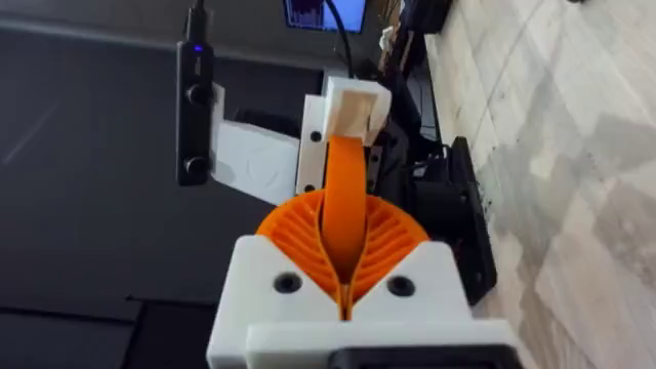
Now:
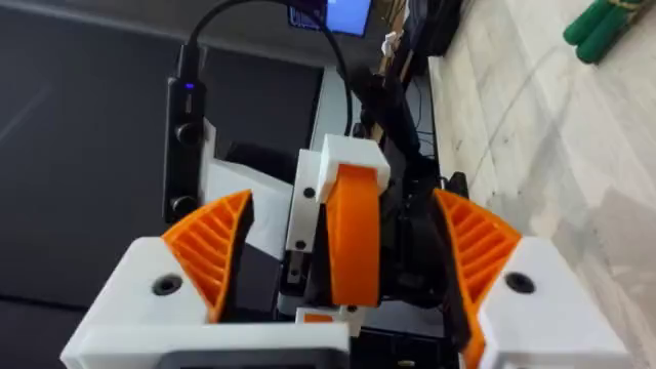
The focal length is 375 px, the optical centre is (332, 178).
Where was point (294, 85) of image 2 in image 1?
[295, 89]
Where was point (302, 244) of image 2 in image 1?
[311, 188]
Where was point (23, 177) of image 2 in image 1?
[34, 192]
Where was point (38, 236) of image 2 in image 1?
[51, 249]
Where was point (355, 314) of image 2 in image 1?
hidden
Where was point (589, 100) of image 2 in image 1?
[578, 37]
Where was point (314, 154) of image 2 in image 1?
[319, 99]
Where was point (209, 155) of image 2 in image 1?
[219, 116]
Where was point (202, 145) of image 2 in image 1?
[211, 106]
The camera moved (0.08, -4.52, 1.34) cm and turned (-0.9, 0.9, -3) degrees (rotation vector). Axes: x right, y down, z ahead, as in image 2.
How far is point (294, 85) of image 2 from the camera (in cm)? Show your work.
Same point in image 1: (295, 89)
Lens distortion: small
Corrected for the turn = (295, 89) rotated by (0.9, -0.9, 3) degrees = (294, 81)
Shift in y = 81 - 85 = -4 px, too small to triangulate
Estimated depth ~ 327.0 cm
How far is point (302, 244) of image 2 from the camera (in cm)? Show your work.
Same point in image 1: (311, 188)
Lens distortion: small
Corrected for the turn = (311, 188) rotated by (0.9, -0.9, 3) degrees = (305, 181)
Shift in y = 181 - 244 = -63 px
Pixels from centre = 181 - 178 = 3 px
Depth = (focal length * move down - pixels from centre * move ahead) / shift = (375 * (-4.52) - 3 * 1.34) / (-63) = (-1695 - 4.02) / (-63) = -1699.02 / (-63) = 27.0 cm
